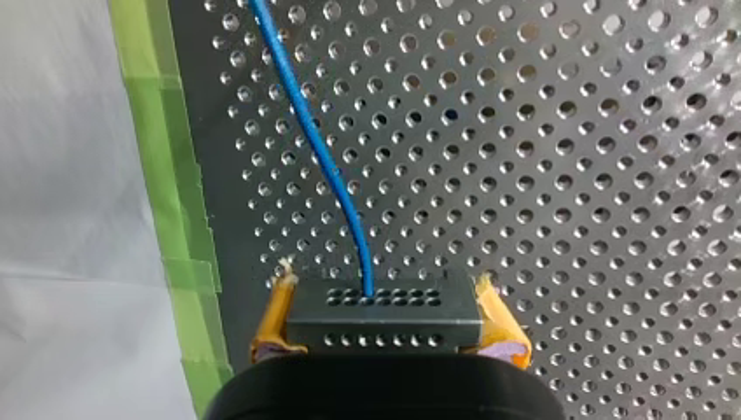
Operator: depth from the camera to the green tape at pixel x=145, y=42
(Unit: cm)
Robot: 31.5
